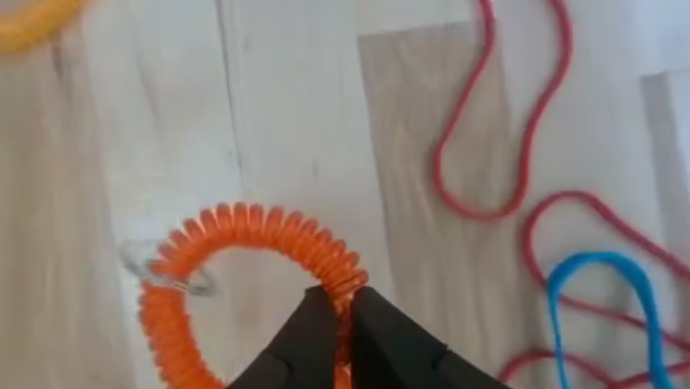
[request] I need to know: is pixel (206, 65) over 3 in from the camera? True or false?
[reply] true
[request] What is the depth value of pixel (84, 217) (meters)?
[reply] 0.151 m
